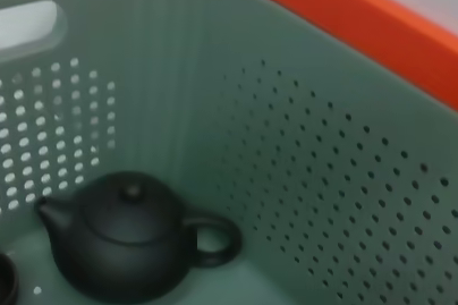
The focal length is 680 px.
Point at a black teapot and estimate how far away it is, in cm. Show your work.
Position in the image: (123, 237)
Endpoints: (56, 263), (201, 212)
Span in the image = √((201 − 56)² + (263 − 212)²) = 154 px
Real span ≈ 8.8 cm
Distance from the camera = focal length × real span ÷ span in the image = 680 × 8.8 ÷ 154 = 38.9 cm
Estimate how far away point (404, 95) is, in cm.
28.2
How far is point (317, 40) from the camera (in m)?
0.302
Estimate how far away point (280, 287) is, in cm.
40.4
